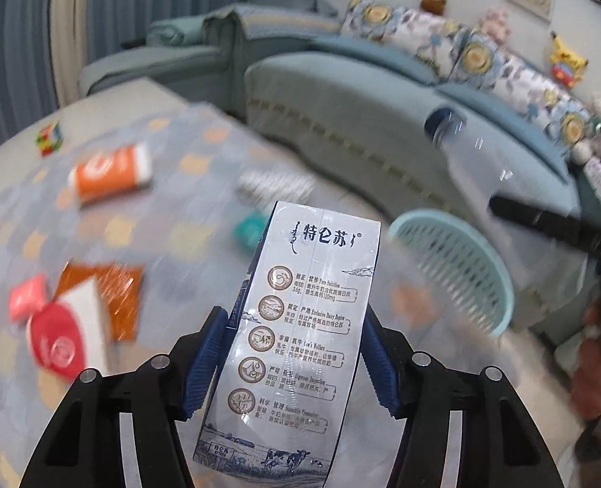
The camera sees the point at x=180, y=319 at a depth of 199 millimetres.
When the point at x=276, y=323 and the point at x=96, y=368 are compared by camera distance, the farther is the point at x=96, y=368.
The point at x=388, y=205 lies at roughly 875 millimetres from the camera.
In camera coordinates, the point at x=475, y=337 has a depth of 221 millimetres.
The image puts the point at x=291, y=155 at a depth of 1119 millimetres.
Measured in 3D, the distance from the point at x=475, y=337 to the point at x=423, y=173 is 618 millimetres.
